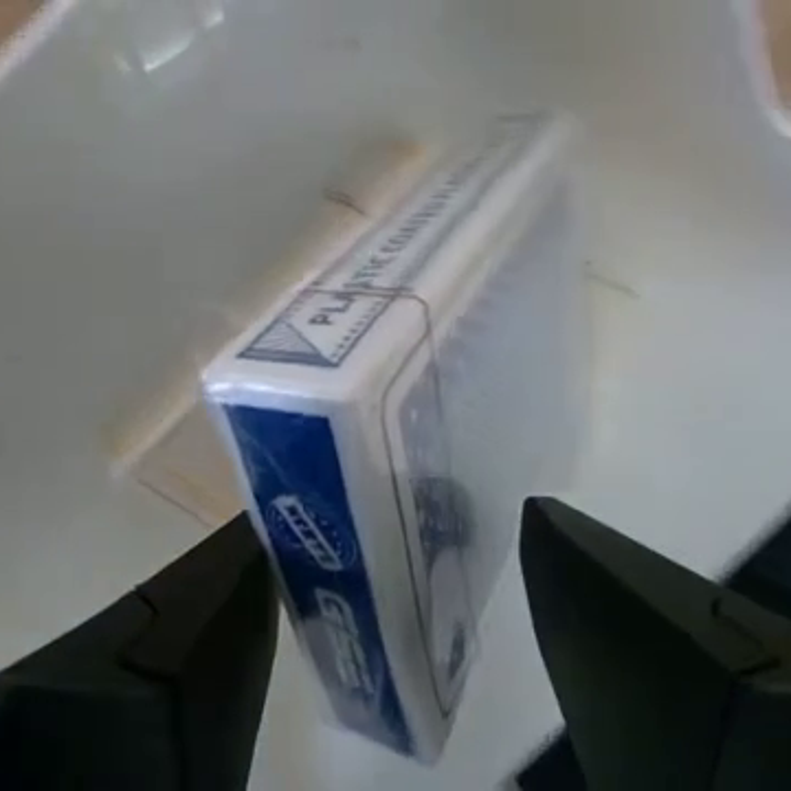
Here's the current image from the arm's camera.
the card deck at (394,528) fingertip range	2.8 cm
